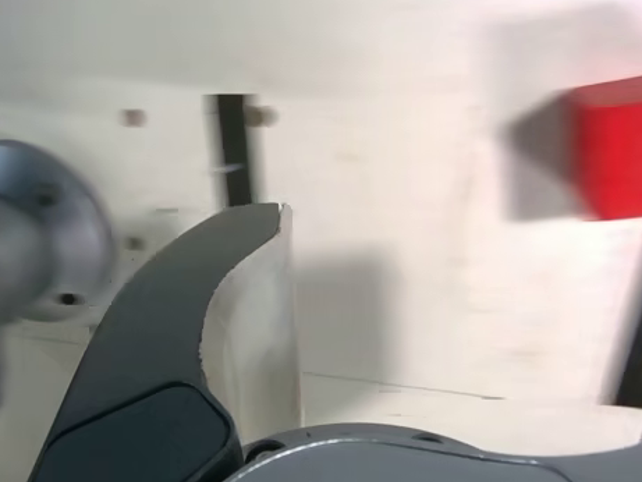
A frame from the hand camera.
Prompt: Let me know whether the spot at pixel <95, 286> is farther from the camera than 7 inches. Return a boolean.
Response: true

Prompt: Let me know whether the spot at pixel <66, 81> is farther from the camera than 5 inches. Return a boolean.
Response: true

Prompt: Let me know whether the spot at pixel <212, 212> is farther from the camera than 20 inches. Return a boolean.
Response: false

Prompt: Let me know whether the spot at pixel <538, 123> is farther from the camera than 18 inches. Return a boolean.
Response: false

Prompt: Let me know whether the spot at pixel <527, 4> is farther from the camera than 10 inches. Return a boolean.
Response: false

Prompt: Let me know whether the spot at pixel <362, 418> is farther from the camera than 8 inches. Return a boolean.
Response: true

